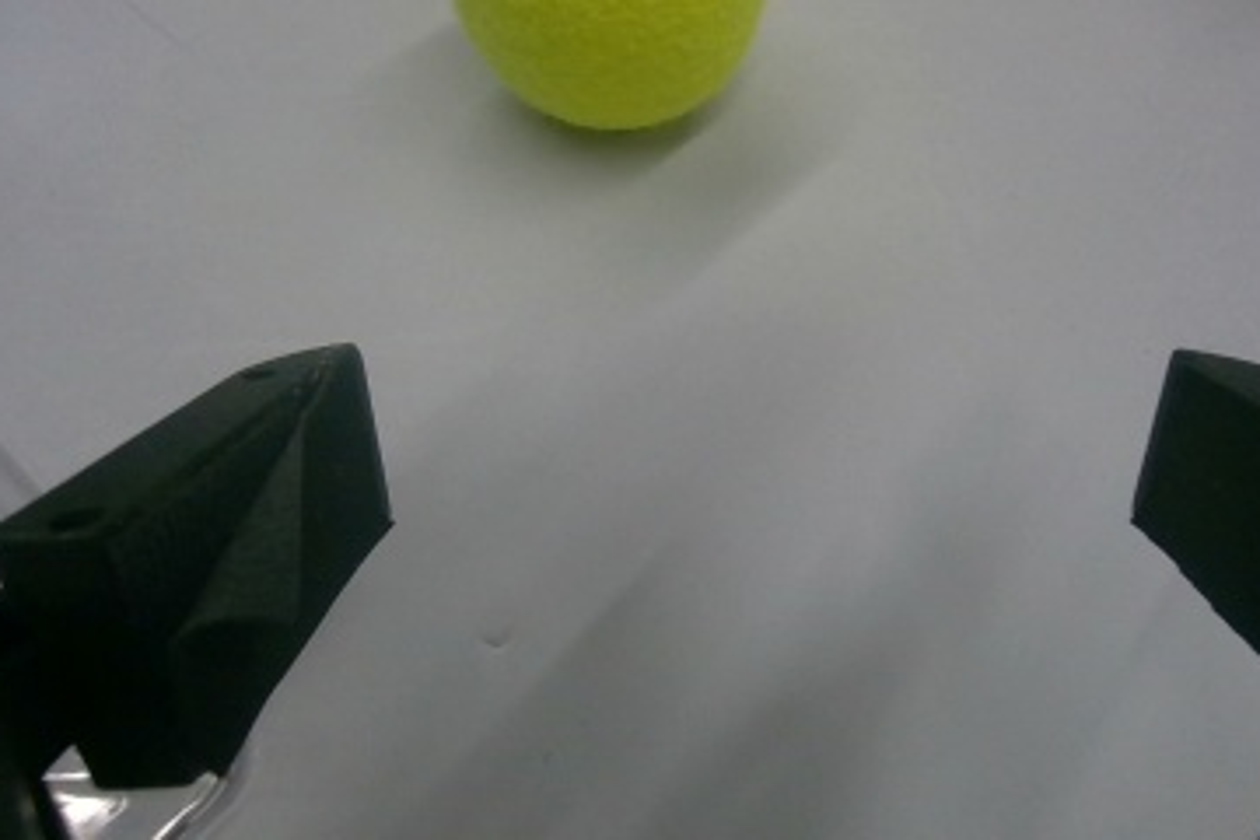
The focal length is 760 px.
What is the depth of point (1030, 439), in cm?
15.2
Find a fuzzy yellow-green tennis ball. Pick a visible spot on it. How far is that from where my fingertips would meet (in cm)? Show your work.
Where the fingertips would meet: at (758, 387), depth ≈ 10.8 cm
Fuzzy yellow-green tennis ball: at (614, 61), depth ≈ 14.6 cm
Ahead = object depth - fingertip depth = 14.6 - 10.8 = 3.8 cm
Right of the fingertips ≈ -2.6 cm
Down from the fingertips ≈ -6.5 cm
Straight-line distance = √(ahead² + right² + down²) = √(3.8² + (-2.6)² + (-6.5)²) = 8.0 cm
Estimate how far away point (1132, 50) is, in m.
0.210
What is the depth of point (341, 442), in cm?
7.9
